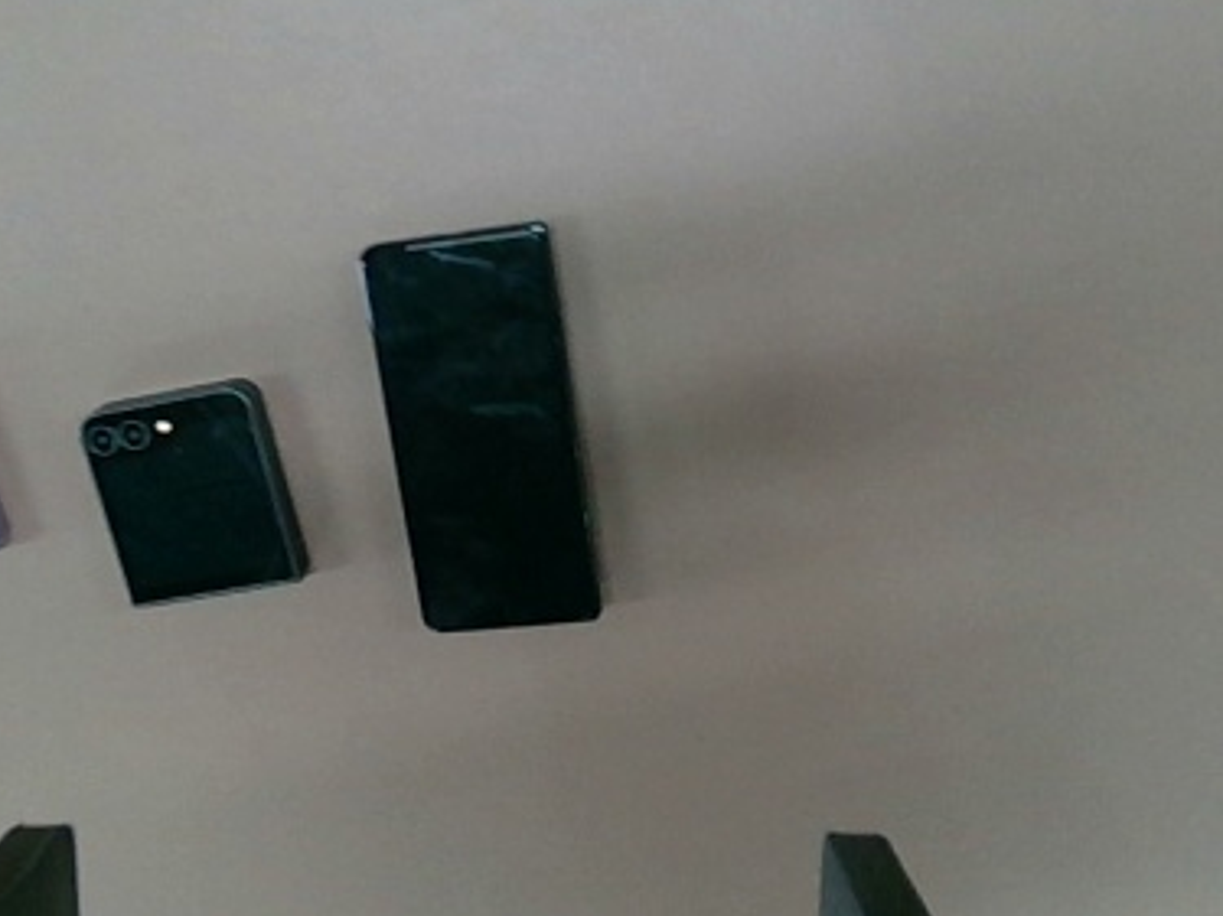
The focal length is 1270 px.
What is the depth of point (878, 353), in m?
0.466
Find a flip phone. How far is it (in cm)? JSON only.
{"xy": [190, 497], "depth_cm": 49.3}
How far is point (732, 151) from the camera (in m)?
0.452
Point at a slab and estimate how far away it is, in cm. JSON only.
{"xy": [487, 425], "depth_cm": 47.1}
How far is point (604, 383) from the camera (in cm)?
48.1
